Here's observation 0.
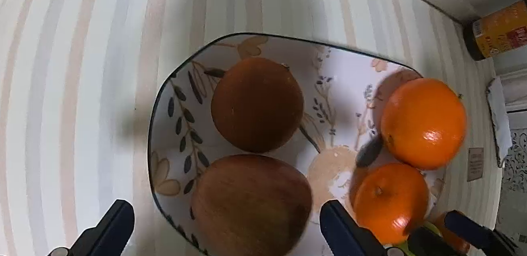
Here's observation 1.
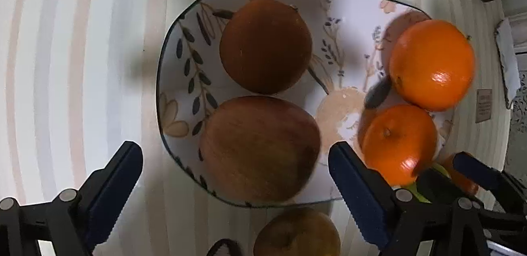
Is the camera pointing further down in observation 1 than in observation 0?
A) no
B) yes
B
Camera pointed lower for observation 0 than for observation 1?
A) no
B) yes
A
